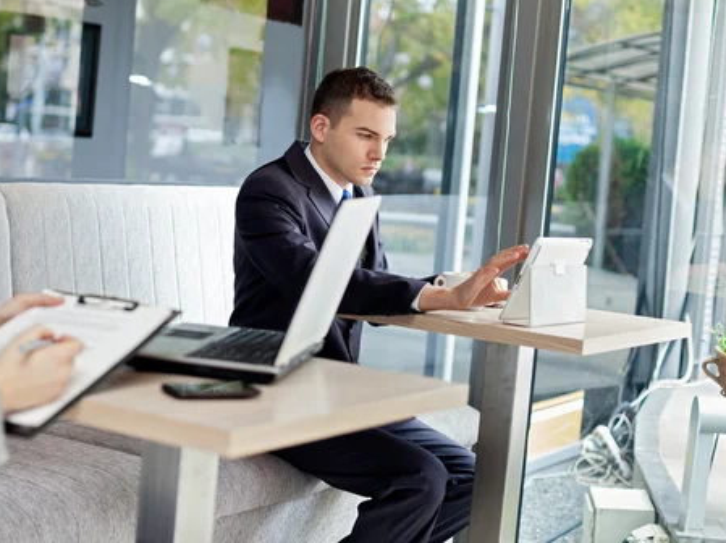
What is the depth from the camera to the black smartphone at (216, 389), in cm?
160.3
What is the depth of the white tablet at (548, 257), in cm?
268.4
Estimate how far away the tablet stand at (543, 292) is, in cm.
266.2
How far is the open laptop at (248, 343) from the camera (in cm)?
178.8
